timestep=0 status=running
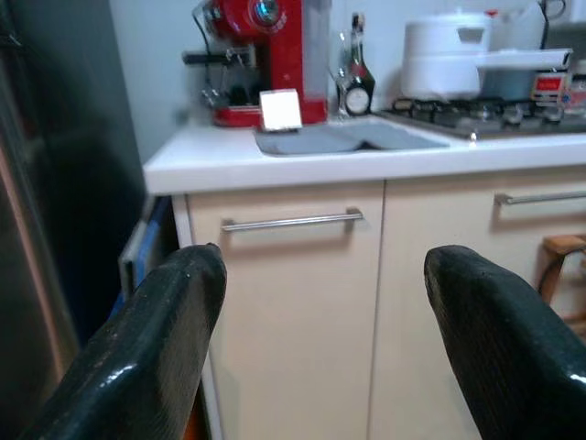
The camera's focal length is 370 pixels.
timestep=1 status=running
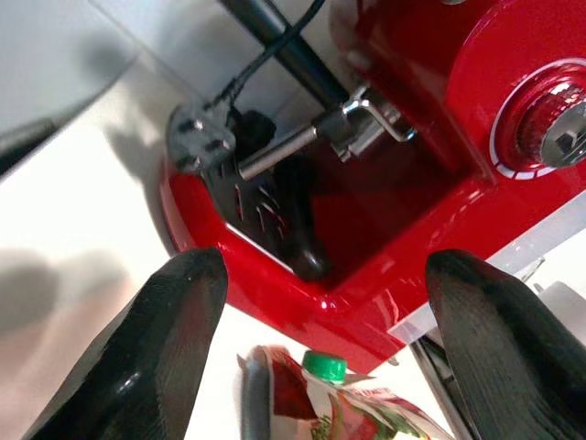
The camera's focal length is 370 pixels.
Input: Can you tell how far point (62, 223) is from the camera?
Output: roughly 0.211 m
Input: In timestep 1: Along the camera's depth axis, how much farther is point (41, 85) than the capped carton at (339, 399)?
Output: roughly 0.170 m
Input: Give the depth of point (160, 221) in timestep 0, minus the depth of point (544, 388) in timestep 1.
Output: 0.481 m
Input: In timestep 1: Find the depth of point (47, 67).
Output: roughly 0.362 m
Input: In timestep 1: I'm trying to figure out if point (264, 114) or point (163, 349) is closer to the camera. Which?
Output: point (163, 349)
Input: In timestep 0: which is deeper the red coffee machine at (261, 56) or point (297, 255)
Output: the red coffee machine at (261, 56)
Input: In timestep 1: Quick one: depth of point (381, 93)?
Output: roughly 0.248 m
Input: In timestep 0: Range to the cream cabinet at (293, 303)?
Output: roughly 0.624 m
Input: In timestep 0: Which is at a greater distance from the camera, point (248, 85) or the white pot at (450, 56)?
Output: point (248, 85)
